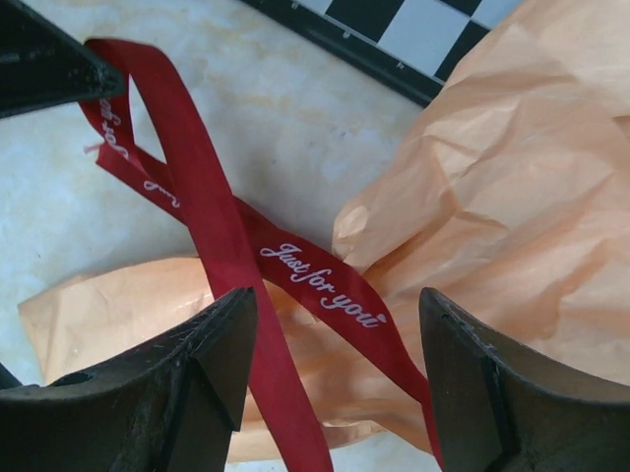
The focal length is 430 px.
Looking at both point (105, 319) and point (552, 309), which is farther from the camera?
point (105, 319)

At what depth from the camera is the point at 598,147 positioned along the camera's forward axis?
0.15 metres

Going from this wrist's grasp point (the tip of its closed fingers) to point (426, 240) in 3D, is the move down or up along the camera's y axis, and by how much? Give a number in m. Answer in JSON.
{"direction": "up", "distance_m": 0.020}

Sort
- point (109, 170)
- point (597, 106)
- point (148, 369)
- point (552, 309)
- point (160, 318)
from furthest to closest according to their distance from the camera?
point (109, 170)
point (160, 318)
point (552, 309)
point (597, 106)
point (148, 369)

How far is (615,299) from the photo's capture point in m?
0.16

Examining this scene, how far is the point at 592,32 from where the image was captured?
0.14m

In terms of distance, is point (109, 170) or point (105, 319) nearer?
point (105, 319)

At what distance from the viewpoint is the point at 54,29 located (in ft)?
0.67

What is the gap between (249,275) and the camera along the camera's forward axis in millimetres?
198

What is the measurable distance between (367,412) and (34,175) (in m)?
0.28

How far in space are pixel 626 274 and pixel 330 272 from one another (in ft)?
0.40

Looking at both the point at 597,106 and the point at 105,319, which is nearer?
the point at 597,106

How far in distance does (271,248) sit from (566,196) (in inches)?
5.05

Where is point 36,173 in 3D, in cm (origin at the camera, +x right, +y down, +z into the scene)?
(-19.2, -4.3, 30.7)

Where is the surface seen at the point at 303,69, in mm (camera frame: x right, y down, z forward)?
(-6, -101, 260)

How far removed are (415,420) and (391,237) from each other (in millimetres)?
82

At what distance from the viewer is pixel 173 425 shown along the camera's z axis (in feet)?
0.26

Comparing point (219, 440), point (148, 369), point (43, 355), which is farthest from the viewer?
point (43, 355)

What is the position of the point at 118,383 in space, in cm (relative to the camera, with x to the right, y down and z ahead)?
(-3.2, 2.4, 7.2)

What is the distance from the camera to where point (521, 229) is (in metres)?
0.16

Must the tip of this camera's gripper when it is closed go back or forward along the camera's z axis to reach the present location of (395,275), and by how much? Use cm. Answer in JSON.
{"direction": "forward", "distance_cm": 3.4}

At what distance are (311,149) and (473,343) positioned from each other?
18.6 centimetres

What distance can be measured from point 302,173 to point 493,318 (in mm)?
135

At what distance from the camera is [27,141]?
12.22 inches

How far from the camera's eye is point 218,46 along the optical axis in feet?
0.90

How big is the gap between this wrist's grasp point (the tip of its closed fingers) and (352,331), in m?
0.03

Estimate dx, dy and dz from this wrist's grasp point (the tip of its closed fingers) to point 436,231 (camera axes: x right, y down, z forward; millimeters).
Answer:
(44, -23, 26)
